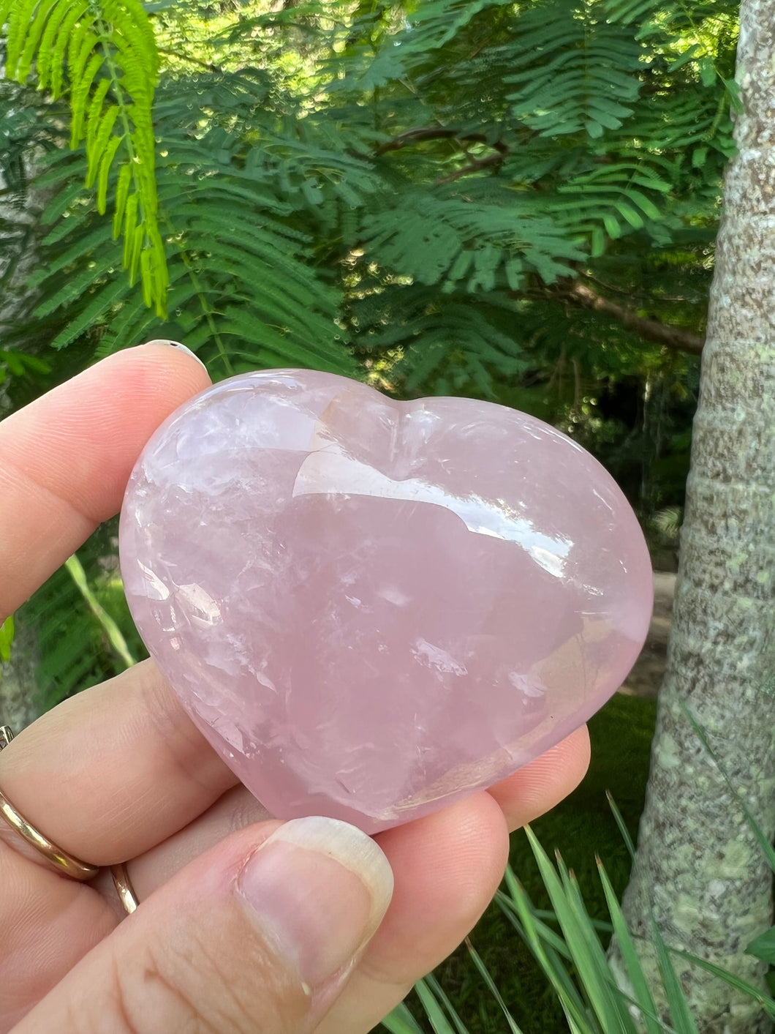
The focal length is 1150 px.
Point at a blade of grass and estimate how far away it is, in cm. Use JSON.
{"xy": [99, 610], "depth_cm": 97.8}
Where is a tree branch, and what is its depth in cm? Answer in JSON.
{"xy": [629, 317], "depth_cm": 121.8}
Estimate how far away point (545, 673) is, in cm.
63.9
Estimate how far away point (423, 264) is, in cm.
93.2
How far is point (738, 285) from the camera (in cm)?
93.4
